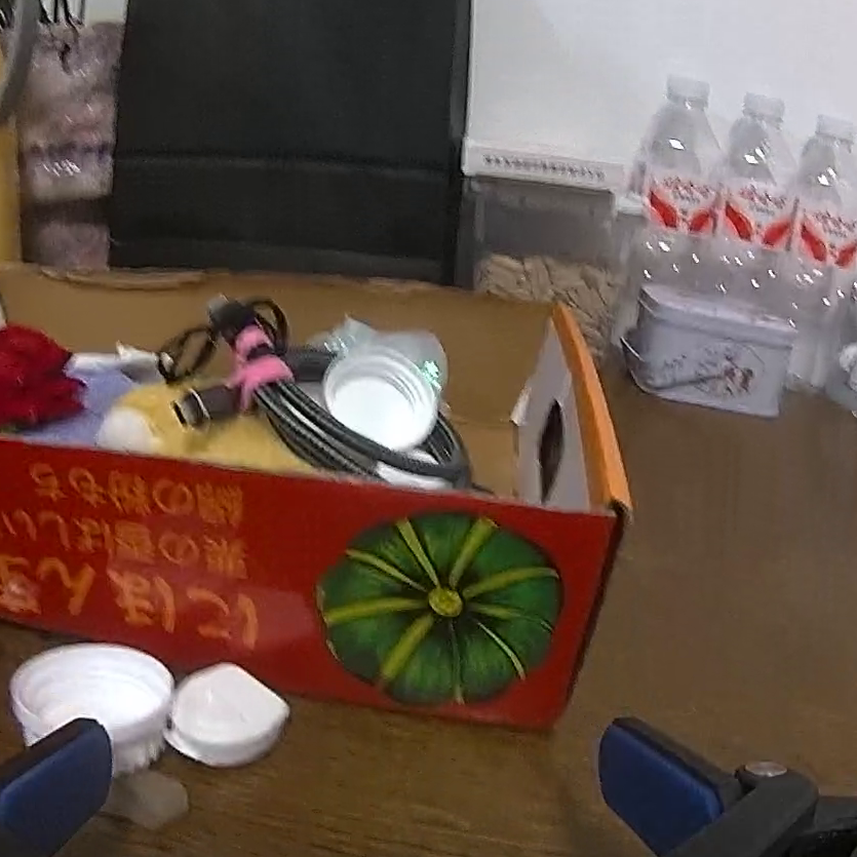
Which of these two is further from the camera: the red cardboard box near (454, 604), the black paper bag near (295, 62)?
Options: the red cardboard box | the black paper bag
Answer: the black paper bag
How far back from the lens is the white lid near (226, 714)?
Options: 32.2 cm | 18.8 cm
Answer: 18.8 cm
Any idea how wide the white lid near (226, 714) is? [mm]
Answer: 28 mm
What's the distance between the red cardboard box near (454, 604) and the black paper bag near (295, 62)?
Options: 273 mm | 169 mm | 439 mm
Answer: 439 mm
